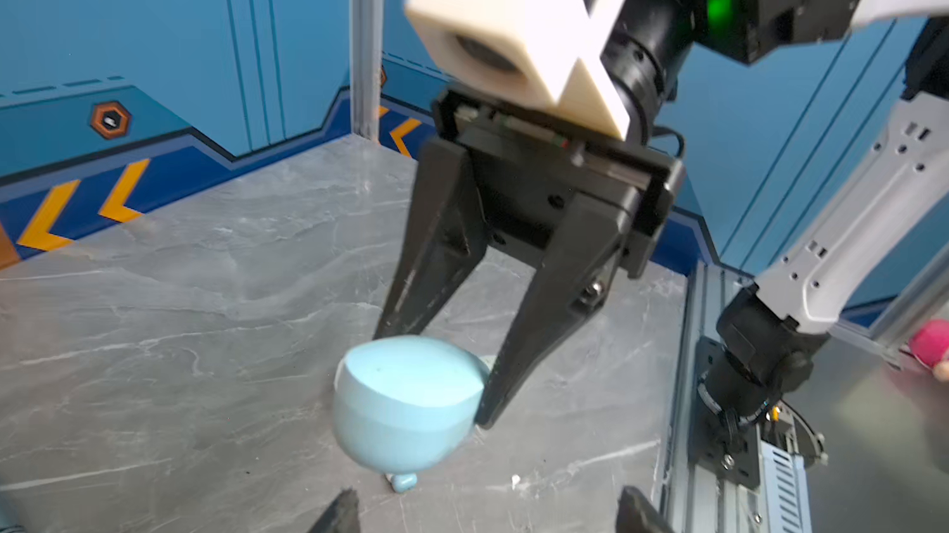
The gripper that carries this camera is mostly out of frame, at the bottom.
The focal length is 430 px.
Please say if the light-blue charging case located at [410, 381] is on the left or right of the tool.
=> left
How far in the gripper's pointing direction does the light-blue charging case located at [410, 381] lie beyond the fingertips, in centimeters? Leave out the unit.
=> 4
